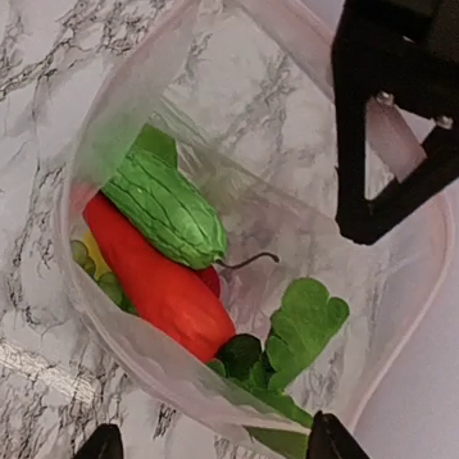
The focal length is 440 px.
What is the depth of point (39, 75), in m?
0.40
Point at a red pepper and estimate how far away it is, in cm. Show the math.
Position in the image: (168, 294)
Edges: (133, 302), (169, 259)
Size in the image = sqrt((169 - 133)^2 + (302 - 259)^2) = 56 px
Real size: about 3.3 cm
Distance = focal length * real size / size in the image = 440 * 3.3 / 56 = 25.9 cm
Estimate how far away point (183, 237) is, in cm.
25.6
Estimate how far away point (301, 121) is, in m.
0.63
